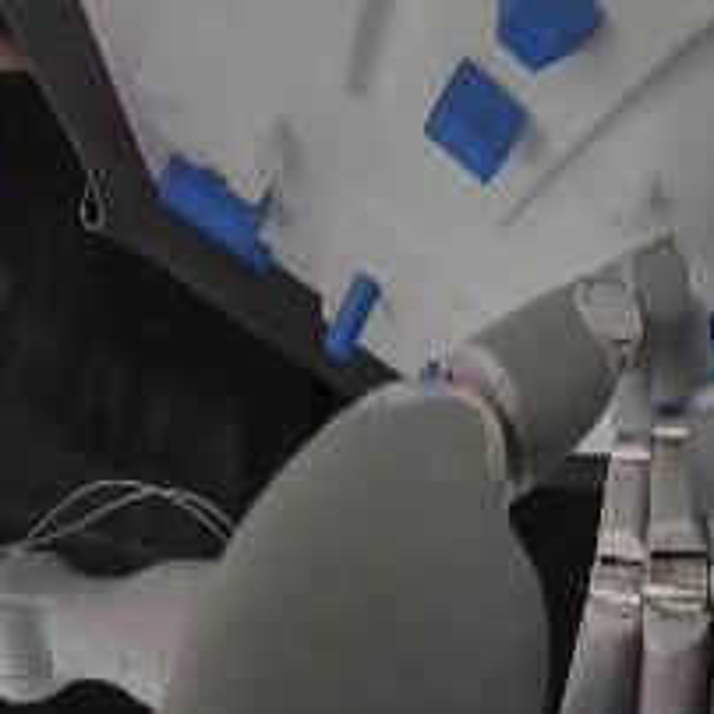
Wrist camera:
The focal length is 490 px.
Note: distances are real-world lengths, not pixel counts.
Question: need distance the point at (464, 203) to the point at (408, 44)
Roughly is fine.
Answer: 2 in

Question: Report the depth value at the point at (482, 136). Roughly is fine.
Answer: 5 in

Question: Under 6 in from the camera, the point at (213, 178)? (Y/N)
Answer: N

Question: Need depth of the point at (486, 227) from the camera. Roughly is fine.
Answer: 7 in

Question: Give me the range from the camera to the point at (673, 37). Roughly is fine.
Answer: 3 in

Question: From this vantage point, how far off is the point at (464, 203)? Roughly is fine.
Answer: 7 in

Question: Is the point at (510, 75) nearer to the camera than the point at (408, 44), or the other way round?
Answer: The point at (510, 75)

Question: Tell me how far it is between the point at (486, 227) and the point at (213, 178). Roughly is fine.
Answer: 7 in

